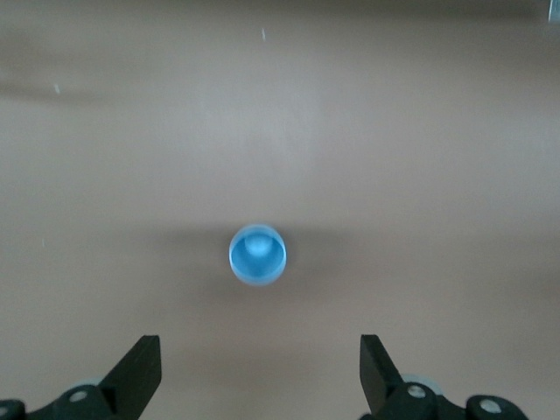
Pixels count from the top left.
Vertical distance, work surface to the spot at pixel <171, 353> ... 0 millimeters
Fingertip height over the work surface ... 401 millimeters
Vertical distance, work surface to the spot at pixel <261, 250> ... 23 millimeters
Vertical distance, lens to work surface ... 553 millimeters
